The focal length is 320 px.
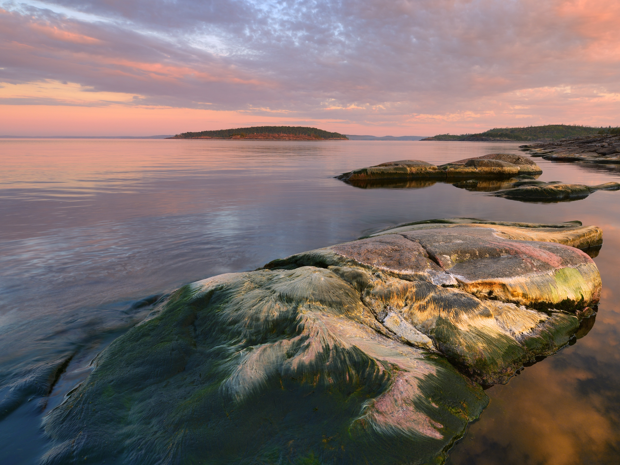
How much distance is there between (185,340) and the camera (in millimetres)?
3326

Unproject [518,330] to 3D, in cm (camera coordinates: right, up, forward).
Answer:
(237, -112, 357)

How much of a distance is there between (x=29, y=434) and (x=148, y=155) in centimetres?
4376

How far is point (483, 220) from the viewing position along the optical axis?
8.39m

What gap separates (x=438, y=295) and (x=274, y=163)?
1120 inches

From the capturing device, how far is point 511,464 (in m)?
2.27

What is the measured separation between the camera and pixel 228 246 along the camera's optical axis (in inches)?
301

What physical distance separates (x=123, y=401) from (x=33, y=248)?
628 centimetres

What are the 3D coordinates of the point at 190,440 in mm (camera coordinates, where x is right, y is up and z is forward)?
(-860, -1491, 2261)

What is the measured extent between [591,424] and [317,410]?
2.23 meters

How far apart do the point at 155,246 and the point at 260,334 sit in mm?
5206

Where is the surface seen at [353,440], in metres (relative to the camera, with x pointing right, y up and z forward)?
(0.31, -1.47, 2.22)

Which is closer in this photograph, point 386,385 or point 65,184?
point 386,385

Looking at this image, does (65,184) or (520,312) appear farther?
(65,184)

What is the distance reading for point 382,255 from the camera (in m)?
4.46

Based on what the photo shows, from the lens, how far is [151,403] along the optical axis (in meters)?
2.60

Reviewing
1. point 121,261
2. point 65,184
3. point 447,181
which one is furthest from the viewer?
point 447,181

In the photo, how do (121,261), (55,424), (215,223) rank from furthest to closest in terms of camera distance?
(215,223) > (121,261) > (55,424)

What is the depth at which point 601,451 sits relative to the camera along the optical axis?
2328 mm

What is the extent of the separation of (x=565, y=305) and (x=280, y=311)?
3688 millimetres

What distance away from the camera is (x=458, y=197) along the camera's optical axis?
47.4ft

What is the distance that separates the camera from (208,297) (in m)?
4.04

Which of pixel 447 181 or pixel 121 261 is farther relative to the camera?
pixel 447 181
